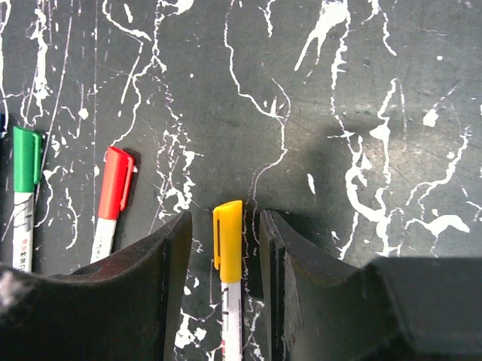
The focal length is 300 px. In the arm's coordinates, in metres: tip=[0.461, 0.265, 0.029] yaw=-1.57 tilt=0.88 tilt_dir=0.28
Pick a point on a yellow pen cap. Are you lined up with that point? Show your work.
Yellow pen cap: pixel (228, 213)
Where the gripper would land if lowered vertically: (225, 216)
Offset right in the image: about 0.003 m
Offset up in the image: about 0.002 m
Image right, in the arm's axes = (cos(yaw), sin(yaw)) = (cos(-1.57), sin(-1.57)) = (0.001, -1.000)
Image up, in the arm's axes = (-sin(yaw), cos(yaw)) = (1.000, 0.001)
Move = offset right * image right + offset up * image up = 0.003 * (0.001, -1.000) + 0.002 * (1.000, 0.001) = (0.002, -0.003) m
New position = tip + move = (0.461, 0.265) + (0.002, -0.003) = (0.463, 0.262) m
Length of the move = sqrt(0.002^2 + (-0.003)^2) = 0.004 m
Lined up (within 0.02 m)? 0.004 < 0.02, so yes
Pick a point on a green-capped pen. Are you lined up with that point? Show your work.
Green-capped pen: pixel (27, 141)
Where the gripper would land if lowered vertically: (225, 216)
Offset right in the image: about -0.131 m
Offset up in the image: about 0.042 m
Image right, in the arm's axes = (cos(yaw), sin(yaw)) = (cos(-1.57), sin(-1.57)) = (0.001, -1.000)
Image up, in the arm's axes = (-sin(yaw), cos(yaw)) = (1.000, 0.001)
Move = offset right * image right + offset up * image up = -0.131 * (0.001, -1.000) + 0.042 * (1.000, 0.001) = (0.042, 0.131) m
New position = tip + move = (0.461, 0.265) + (0.042, 0.131) = (0.503, 0.396) m
Length of the move = sqrt(0.042^2 + 0.131^2) = 0.138 m
Lined up (within 0.02 m)? 0.138 >= 0.02, so no
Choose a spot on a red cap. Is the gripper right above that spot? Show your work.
Red cap: pixel (119, 162)
Where the gripper would land if lowered vertically: (225, 216)
Offset right in the image: about -0.062 m
Offset up in the image: about 0.028 m
Image right, in the arm's axes = (cos(yaw), sin(yaw)) = (cos(-1.57), sin(-1.57)) = (0.001, -1.000)
Image up, in the arm's axes = (-sin(yaw), cos(yaw)) = (1.000, 0.001)
Move = offset right * image right + offset up * image up = -0.062 * (0.001, -1.000) + 0.028 * (1.000, 0.001) = (0.028, 0.062) m
New position = tip + move = (0.461, 0.265) + (0.028, 0.062) = (0.489, 0.327) m
Length of the move = sqrt(0.028^2 + 0.062^2) = 0.068 m
Lined up (within 0.02 m)? 0.068 >= 0.02, so no
